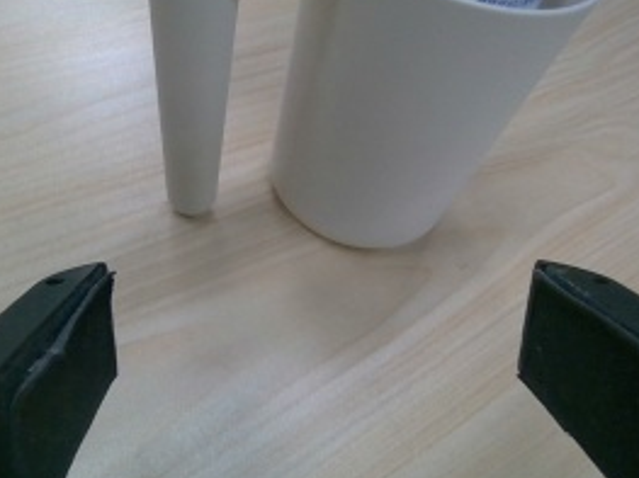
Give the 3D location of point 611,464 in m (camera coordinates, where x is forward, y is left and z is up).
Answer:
(0.079, -0.042, -0.033)

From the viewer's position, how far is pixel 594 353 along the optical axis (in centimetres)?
8.2

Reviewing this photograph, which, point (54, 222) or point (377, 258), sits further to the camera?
point (377, 258)

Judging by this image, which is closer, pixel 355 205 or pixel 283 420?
pixel 283 420

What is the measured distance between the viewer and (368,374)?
0.168 metres

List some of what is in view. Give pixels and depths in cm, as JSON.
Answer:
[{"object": "cup", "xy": [414, 100], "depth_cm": 13.8}]

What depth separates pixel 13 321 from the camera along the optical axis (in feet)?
0.234

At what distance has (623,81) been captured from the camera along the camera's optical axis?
0.308m

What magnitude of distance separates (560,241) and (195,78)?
6.29 inches

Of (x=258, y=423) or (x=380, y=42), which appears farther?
(x=258, y=423)

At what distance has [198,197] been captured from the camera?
0.178 meters

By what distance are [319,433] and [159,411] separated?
0.154 ft

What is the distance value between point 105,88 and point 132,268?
9.2cm

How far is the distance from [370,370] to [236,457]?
0.166ft

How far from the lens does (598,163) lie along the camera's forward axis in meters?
0.258

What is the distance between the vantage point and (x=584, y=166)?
254 mm

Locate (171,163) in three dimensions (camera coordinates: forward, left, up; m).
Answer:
(0.167, 0.048, 0.024)

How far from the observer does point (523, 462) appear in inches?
6.42
